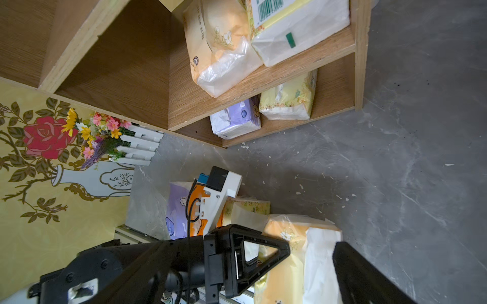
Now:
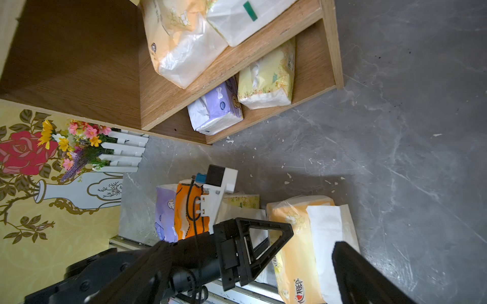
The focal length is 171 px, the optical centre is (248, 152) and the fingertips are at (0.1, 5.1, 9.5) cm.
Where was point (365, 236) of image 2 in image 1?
[372, 252]
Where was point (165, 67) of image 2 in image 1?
[204, 78]
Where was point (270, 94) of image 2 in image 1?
[291, 108]
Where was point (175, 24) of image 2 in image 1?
[218, 42]
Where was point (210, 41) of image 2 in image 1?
[249, 61]
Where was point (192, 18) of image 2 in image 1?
[236, 40]
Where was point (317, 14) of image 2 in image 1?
[351, 49]
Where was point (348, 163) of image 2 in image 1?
[360, 182]
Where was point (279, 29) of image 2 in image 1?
[313, 57]
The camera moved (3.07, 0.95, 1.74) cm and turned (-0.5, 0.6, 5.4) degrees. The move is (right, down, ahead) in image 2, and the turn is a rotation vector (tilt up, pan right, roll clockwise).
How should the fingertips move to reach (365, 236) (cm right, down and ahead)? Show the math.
Same point in image 1: (372, 252)
Lens distortion: small
Without the rotation = (372, 252) rotated by (0.5, -0.6, -5.4) degrees = (377, 237)
Disparity in x = 377 - 365 = 12 px
Pixels from centre = 377 - 248 = 129 px
Depth = (focal length · move right - pixels from centre · move ahead) / disparity = (171 · 3.07 - 129 · 1.74) / 12 = (524.97 - 224.46) / 12 = 300.51 / 12 = 25.0 cm
Right of the camera ≈ 17.0 cm
Down from the camera ≈ 11.4 cm
Offset = (right, down, depth) - fingertips = (17.0, 11.4, 25.0) - (0.1, 5.1, 9.5) = (16.9, 6.3, 15.5) cm
Would closing now pinch that exact spot? no
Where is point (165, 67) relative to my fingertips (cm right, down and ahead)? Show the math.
Same point in image 1: (204, 78)
Lens distortion: small
Without the rotation = (204, 78) rotated by (0.5, -0.6, -5.4) degrees = (195, 81)
Disparity in x = 195 - 165 = 30 px
Pixels from centre = 195 - 248 = -53 px
Depth = (focal length · move right - pixels from centre · move ahead) / disparity = (171 · 3.07 - (-53) · 1.74) / 30 = (524.97 - (-92.22)) / 30 = 617.19 / 30 = 20.6 cm
Right of the camera ≈ -10.1 cm
Down from the camera ≈ -9.7 cm
Offset = (right, down, depth) - fingertips = (-10.1, -9.7, 20.6) - (0.1, 5.1, 9.5) = (-10.2, -14.8, 11.1) cm
Would closing now pinch that exact spot? no
